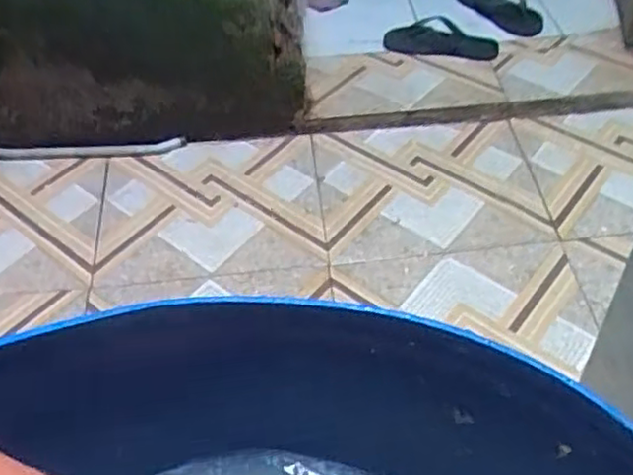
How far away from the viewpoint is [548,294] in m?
1.112

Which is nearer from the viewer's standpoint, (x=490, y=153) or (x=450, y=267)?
(x=450, y=267)

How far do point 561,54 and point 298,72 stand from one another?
23.69 inches

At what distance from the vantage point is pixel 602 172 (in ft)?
4.165

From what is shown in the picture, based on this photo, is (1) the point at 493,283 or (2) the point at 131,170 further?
(2) the point at 131,170

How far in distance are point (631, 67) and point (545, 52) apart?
177mm

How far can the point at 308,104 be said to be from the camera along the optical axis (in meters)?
1.346

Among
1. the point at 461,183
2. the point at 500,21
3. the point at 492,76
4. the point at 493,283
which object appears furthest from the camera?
the point at 500,21

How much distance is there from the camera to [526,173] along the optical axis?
4.243 ft

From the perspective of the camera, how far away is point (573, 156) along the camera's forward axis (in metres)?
1.313

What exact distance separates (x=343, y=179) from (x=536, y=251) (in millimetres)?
375

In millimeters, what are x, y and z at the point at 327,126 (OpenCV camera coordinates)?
(22, -224, 1386)

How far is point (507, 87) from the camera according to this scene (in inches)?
55.79

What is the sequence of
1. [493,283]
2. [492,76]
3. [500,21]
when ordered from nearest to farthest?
1. [493,283]
2. [492,76]
3. [500,21]

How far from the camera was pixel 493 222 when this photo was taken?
1.213m

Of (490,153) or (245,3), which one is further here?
(490,153)

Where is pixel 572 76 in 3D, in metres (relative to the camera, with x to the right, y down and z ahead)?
(0.536, -0.337, 1.427)

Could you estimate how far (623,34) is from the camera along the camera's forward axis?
1.467 meters

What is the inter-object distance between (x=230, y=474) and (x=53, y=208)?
0.893m

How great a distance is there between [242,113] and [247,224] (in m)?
0.246

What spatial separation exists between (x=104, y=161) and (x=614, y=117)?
1.014 metres

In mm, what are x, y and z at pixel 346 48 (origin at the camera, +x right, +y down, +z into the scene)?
(71, -453, 1639)

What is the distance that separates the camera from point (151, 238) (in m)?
1.238
